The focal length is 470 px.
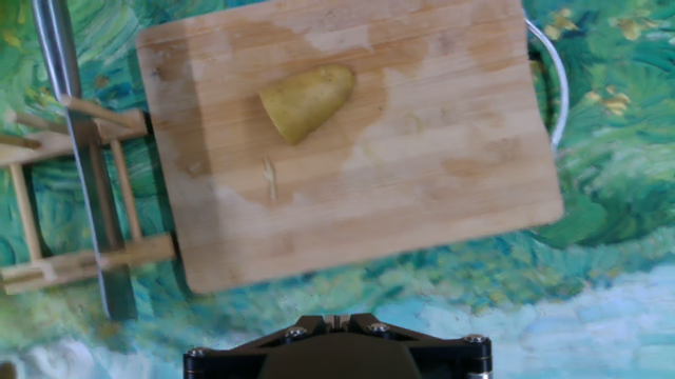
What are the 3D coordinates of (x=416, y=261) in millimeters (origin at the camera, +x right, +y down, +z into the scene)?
(58, 76, 432)

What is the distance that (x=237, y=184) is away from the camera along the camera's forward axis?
0.42m

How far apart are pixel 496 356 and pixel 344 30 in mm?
308

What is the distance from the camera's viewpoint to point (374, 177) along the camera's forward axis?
1.375ft

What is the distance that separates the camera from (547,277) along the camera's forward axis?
429 millimetres

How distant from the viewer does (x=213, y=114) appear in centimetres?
42.3

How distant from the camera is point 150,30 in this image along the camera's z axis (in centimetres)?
42.9

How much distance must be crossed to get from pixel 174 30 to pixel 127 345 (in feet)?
0.90

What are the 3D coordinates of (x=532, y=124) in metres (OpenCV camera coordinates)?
(0.151, -0.041, 0.420)

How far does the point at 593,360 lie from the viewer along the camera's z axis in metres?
0.43

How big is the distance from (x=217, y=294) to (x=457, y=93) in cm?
26.7

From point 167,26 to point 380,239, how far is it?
0.26m

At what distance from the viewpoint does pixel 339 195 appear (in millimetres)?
419

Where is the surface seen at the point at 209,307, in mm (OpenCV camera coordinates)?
(-122, 116, 427)

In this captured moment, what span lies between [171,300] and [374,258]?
180 millimetres

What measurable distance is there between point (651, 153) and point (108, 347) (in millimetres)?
496

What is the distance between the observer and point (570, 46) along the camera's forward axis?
438 millimetres

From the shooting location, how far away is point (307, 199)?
0.42 meters
